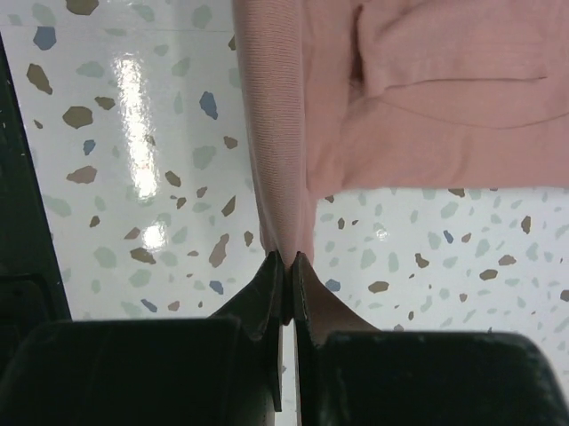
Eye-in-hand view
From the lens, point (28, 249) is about 0.257 m away.
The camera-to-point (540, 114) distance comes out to 0.289 m.
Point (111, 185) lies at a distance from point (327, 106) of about 0.169 m.
